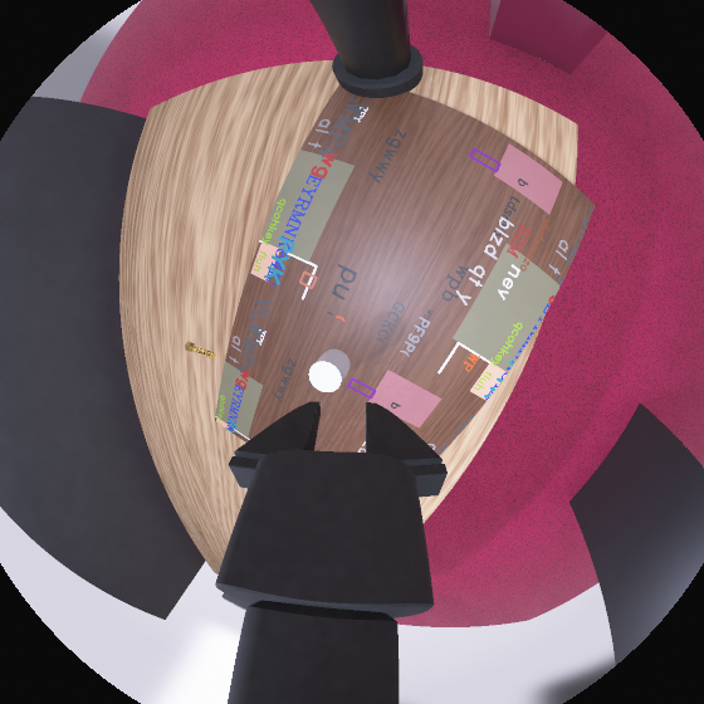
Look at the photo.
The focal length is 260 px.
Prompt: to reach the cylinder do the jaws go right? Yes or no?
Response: no

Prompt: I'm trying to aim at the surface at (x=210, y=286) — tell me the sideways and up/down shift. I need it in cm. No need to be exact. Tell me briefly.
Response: The offset is 17 cm to the left and 5 cm up.

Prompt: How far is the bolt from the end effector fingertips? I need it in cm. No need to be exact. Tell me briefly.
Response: Roughly 26 cm.

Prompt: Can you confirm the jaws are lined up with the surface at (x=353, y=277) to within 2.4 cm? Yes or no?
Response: no

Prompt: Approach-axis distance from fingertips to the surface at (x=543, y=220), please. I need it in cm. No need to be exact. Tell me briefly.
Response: 10 cm more.

